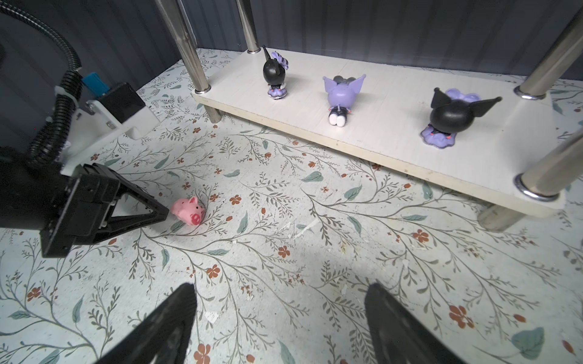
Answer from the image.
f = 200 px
To place a cup beside the purple toy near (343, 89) on the side away from the pink pig, should it go right or left of the purple toy in the image?
Right

If a robot wrongly reported which side of the pink pig the purple toy is on, what did it report, left or right?
Left

